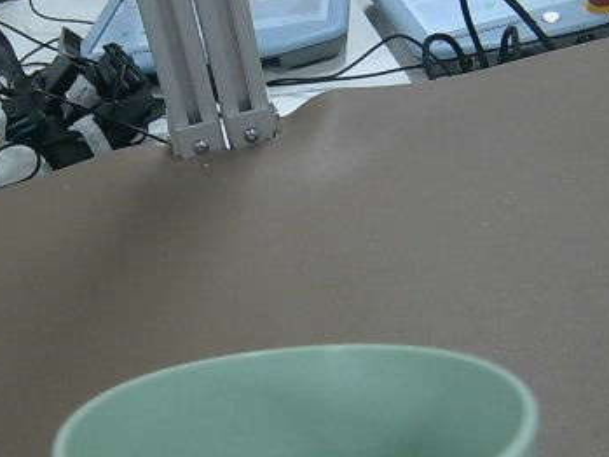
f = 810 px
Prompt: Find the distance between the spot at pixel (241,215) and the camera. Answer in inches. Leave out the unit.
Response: 18.4

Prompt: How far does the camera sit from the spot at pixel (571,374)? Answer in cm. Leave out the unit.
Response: 34.4

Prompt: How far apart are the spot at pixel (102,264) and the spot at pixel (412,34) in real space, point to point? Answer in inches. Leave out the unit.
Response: 17.7

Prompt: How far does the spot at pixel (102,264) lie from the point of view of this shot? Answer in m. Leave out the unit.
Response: 0.451

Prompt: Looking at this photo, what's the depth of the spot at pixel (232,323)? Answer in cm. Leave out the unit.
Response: 39.7

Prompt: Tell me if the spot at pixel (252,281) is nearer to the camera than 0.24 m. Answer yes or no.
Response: no

